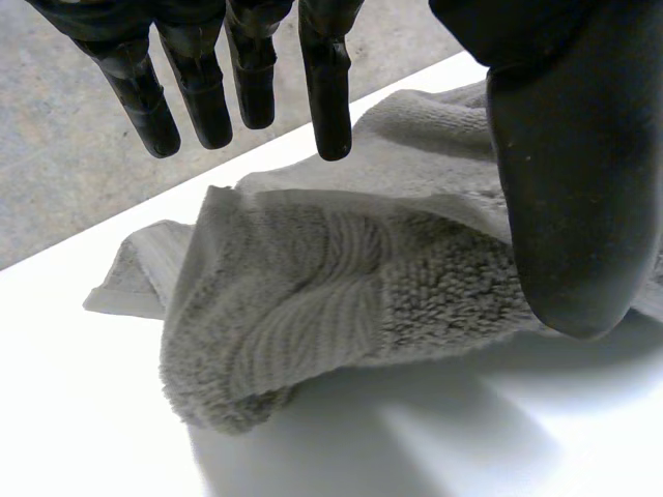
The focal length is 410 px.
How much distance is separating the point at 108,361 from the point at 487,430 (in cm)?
22.3

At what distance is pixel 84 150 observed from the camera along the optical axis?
1.894 feet

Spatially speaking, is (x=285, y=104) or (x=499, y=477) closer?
(x=499, y=477)

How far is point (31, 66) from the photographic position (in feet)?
1.721

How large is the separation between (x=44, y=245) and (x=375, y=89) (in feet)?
1.983

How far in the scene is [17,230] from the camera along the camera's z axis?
22.38 inches

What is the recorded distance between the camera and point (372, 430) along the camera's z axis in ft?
0.475

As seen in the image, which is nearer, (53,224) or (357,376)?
(357,376)

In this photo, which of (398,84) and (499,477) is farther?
(398,84)

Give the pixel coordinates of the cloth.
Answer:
[310, 311]

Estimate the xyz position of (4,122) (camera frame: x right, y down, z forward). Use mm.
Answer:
(-430, -170, 528)

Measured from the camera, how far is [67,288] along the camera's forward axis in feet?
1.301

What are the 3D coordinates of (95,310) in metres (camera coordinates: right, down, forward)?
(-0.182, 0.045, 0.310)

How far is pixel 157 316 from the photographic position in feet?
0.892

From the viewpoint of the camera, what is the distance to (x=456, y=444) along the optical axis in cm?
13.1

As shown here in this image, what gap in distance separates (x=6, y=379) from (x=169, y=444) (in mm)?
185

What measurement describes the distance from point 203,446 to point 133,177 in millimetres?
551

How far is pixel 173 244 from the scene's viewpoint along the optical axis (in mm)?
303
